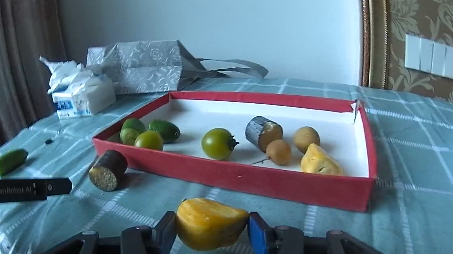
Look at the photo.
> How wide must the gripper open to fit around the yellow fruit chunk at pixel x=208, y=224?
0.037 meters
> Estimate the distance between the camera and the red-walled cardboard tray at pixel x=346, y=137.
0.279 meters
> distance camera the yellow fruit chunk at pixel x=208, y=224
0.125 meters
